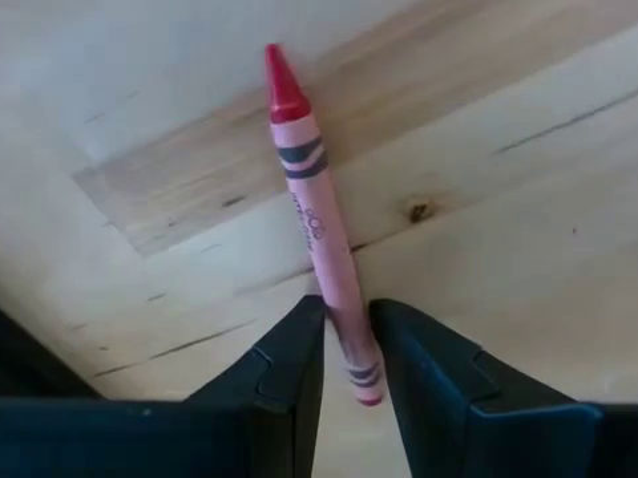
the spot at [289, 252] depth value:
10.0 centimeters
deeper object, the spot at [581, 239] vs the spot at [85, 353]:
The spot at [85, 353]
3D dist the spot at [319, 120] to the spot at [85, 353]:
10.0 centimeters
the spot at [77, 264] to the spot at [581, 239] straight line:
11.9 centimeters
proximity winner the spot at [77, 264] vs the spot at [80, 392]:
The spot at [77, 264]
depth at the spot at [319, 120]:
8.3 centimeters
